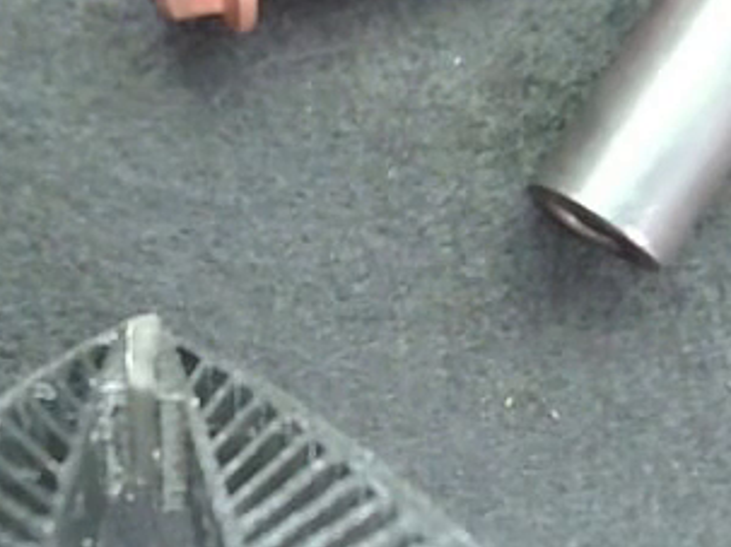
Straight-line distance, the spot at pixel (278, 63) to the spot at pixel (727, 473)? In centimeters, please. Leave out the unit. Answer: 7.6
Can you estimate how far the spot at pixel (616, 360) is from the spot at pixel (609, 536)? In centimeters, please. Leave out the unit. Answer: 2.1
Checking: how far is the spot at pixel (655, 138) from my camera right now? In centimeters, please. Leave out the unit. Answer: 12.6
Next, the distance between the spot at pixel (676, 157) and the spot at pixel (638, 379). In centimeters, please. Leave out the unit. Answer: 2.9
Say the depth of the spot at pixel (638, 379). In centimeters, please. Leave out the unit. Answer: 14.0
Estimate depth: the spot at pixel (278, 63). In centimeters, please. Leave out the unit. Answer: 13.9
